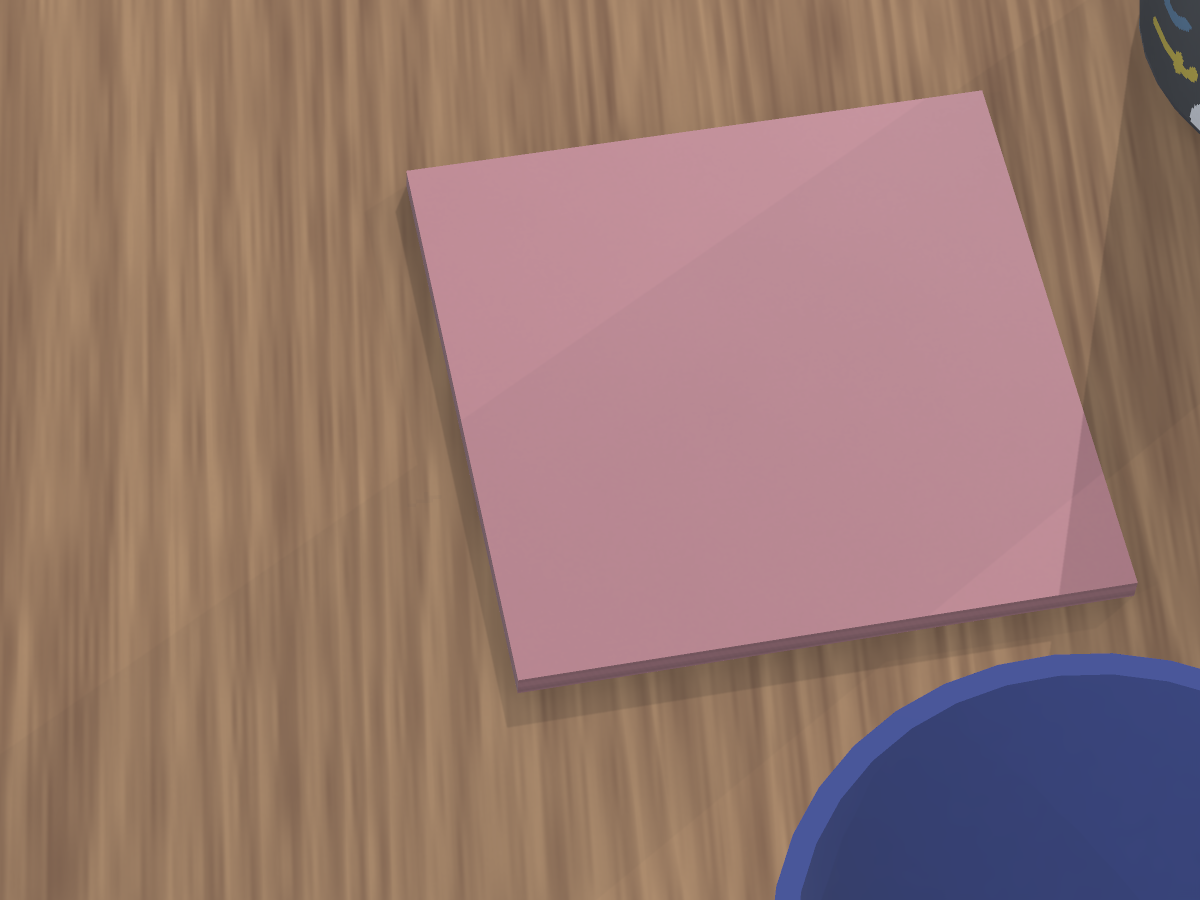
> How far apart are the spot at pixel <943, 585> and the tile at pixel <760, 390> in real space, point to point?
Roughly 0.044 m.
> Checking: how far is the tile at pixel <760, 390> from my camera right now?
0.639 m, roughly.
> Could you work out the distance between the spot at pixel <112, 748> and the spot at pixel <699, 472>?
approx 0.098 m
